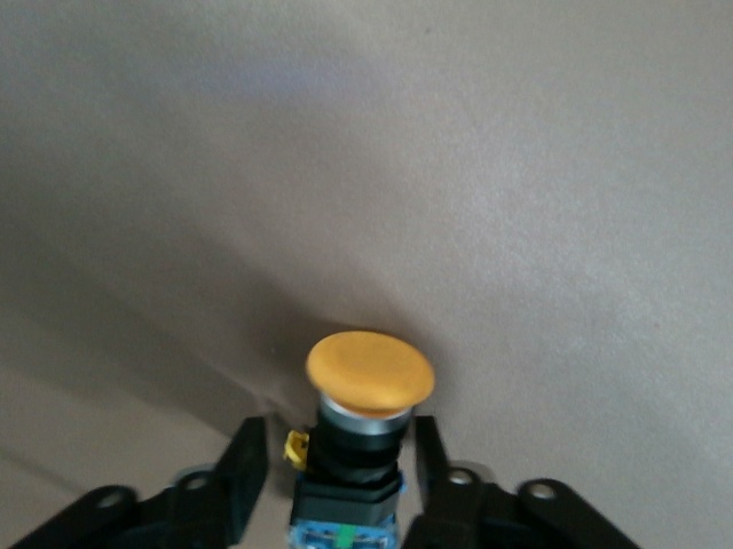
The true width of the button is 3.8 centimeters.
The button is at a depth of 13.1 centimeters.
